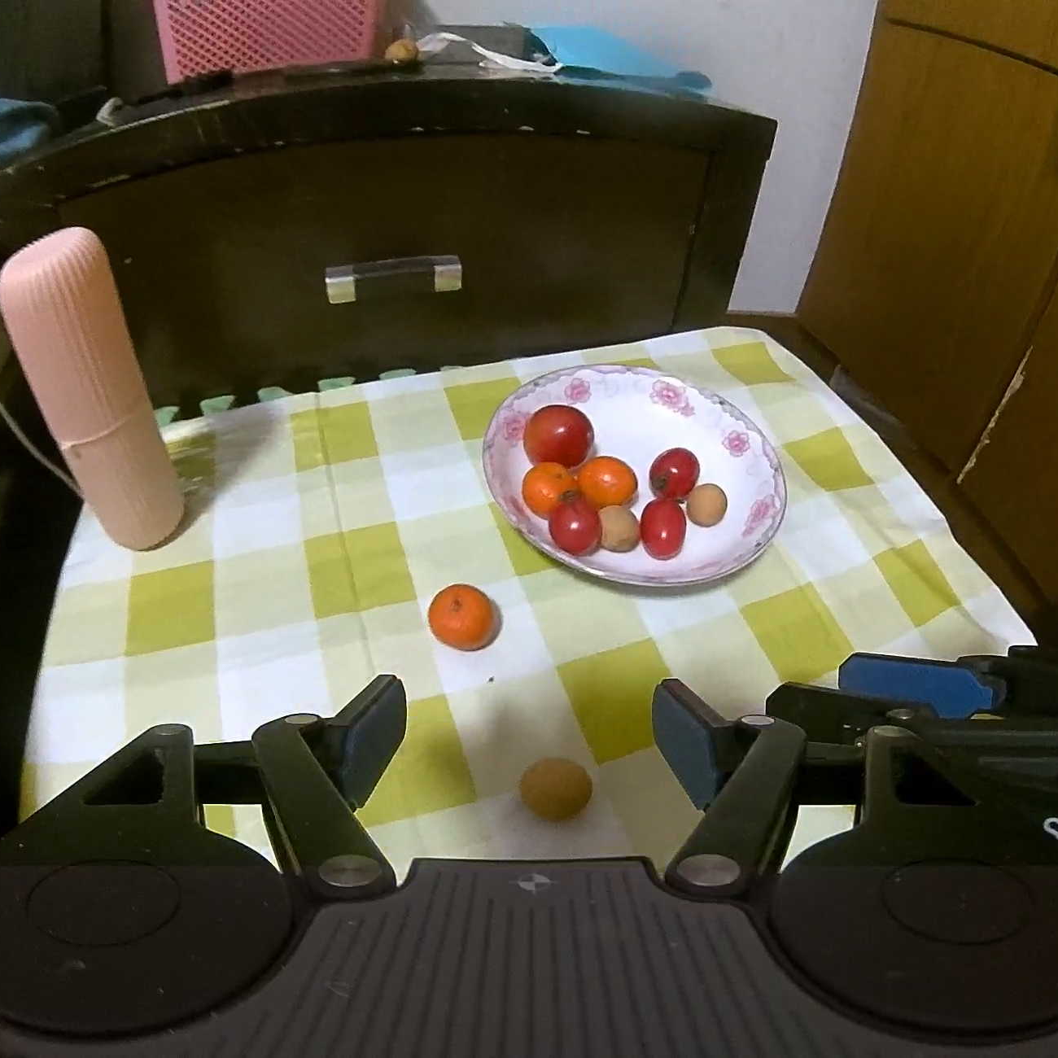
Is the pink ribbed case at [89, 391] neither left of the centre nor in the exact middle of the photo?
no

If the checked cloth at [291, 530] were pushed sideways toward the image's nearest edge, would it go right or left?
left

